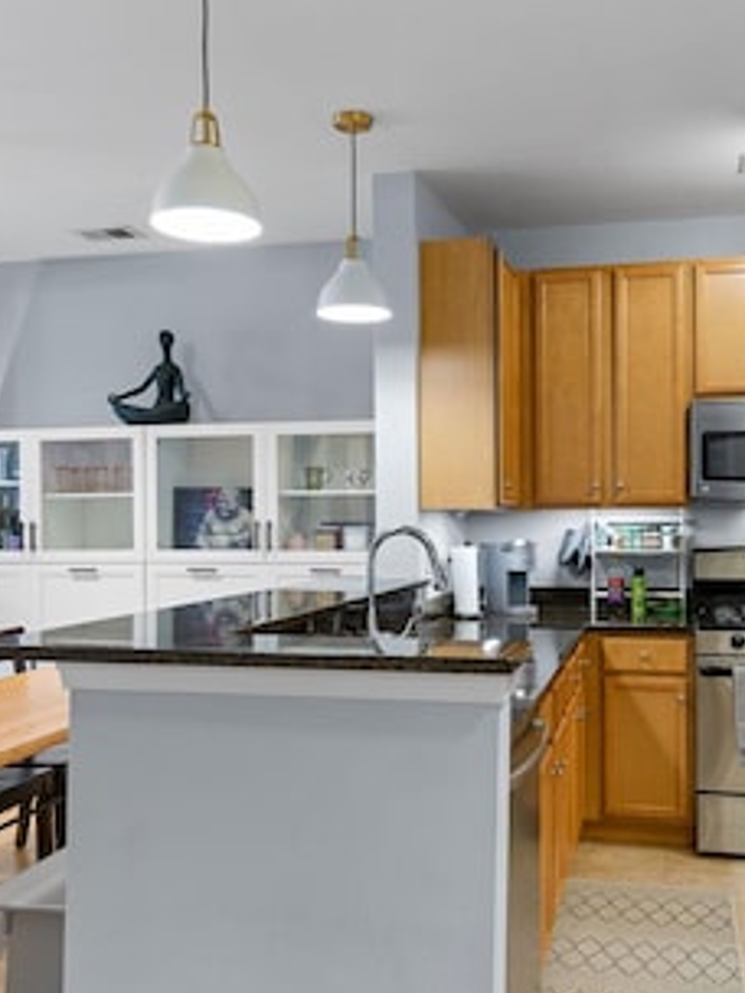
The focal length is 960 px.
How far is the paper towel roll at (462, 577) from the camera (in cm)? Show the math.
Opposite edges: (463, 544), (465, 618)
True size: about 28.4 cm
Apparent size = sqrt((465 - 463)^2 + (618 - 544)^2) = 74 px
Distance = focal length * true size / apparent size = 960 * 28.4 / 74 = 368.4 cm
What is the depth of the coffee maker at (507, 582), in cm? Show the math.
Opposite edges: (507, 539), (507, 616)
True size: about 32.4 cm
Apparent size = 616 - 539 = 77 px
Distance = focal length * true size / apparent size = 960 * 32.4 / 77 = 403.9 cm
